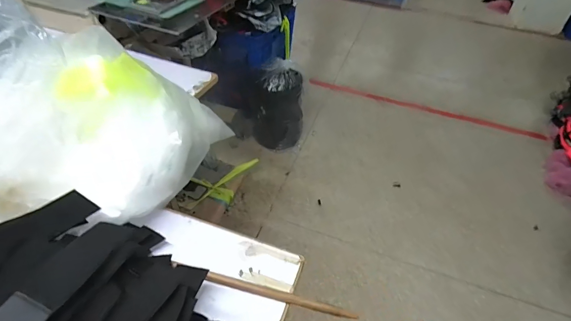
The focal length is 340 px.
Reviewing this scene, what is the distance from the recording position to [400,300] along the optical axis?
123.7cm

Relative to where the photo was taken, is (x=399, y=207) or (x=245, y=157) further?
(x=245, y=157)

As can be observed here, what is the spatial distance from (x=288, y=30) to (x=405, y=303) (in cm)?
147.7

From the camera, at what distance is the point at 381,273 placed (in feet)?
4.392

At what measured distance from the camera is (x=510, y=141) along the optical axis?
191.8 cm

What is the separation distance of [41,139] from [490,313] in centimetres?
143.4

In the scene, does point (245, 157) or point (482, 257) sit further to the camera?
point (245, 157)

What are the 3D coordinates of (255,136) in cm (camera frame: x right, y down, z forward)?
(-15.6, -12.9, 181.6)

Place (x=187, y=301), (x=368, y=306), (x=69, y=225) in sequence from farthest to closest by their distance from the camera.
(x=368, y=306) → (x=69, y=225) → (x=187, y=301)

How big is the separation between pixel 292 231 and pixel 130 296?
1119mm

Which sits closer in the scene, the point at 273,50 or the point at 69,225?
the point at 69,225

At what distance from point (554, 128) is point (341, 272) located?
5.904ft

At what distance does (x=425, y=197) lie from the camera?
159.1 centimetres

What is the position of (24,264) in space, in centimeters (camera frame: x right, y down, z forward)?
(-25.7, 10.2, 33.5)

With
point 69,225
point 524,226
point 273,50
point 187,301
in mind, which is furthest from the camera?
point 273,50

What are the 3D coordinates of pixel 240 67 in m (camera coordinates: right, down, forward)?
(-0.217, -0.444, 1.659)

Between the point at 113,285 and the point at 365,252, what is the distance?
117.2 cm

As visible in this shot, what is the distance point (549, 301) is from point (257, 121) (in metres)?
1.477

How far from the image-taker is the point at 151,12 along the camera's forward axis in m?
0.872

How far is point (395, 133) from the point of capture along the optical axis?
74.28 inches

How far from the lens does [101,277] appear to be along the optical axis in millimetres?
343

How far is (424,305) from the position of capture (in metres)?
1.271

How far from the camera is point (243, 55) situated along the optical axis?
163.8 cm
